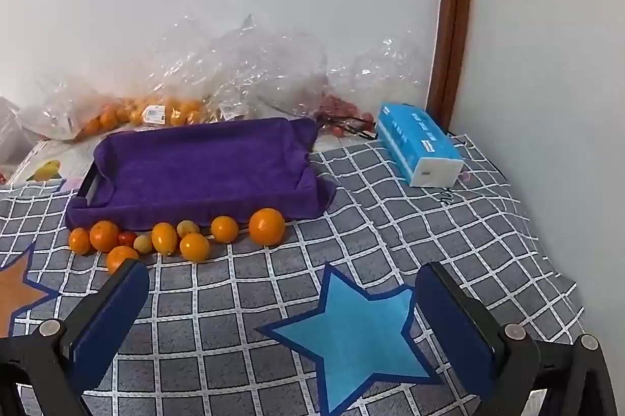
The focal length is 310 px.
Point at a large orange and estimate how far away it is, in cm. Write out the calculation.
Location: (266, 226)
Endpoints: (266, 208), (266, 245)
Size in pixels = 245 - 208 = 37 px
Real size ≈ 4.2 cm
Distance = focal length * real size / size in pixels = 310 * 4.2 / 37 = 35.2 cm
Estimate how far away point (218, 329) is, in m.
0.263
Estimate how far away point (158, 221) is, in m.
0.363
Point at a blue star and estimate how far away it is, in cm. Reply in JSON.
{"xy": [357, 338], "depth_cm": 25.6}
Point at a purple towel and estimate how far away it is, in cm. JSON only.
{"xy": [198, 173], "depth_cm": 46.5}
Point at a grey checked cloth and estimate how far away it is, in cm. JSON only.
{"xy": [201, 400], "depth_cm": 20.7}
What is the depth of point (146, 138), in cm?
51.0
